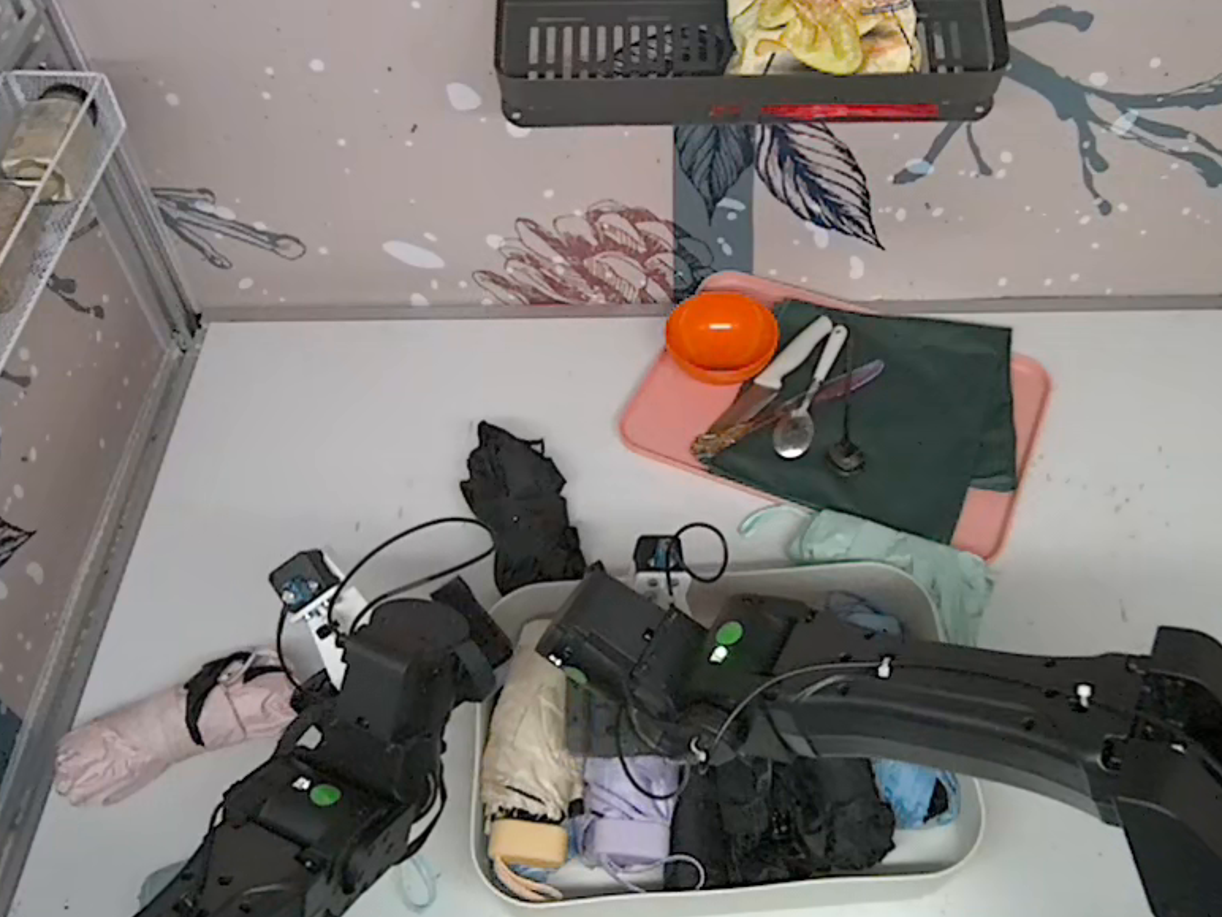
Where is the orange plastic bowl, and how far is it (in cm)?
(716, 336), 116.6 cm
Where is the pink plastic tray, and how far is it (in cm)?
(773, 298), 122.9 cm
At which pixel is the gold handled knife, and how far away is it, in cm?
(754, 398), 115.6 cm
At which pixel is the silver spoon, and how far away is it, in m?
(795, 433), 1.121 m
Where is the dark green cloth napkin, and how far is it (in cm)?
(895, 420), 111.9 cm
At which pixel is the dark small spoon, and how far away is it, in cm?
(849, 460), 108.0 cm
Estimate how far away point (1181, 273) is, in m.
1.249
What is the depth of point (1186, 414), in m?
1.143
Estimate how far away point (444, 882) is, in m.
0.857
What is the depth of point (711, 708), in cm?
60.0
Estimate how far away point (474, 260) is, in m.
1.243
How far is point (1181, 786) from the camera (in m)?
0.464
